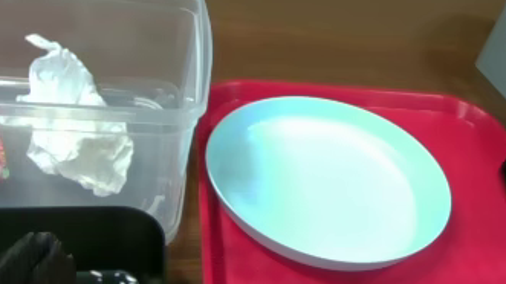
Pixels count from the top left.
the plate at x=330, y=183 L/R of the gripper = right
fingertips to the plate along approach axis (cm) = 23.9
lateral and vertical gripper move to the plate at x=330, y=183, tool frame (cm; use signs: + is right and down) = 1.6, 16.6
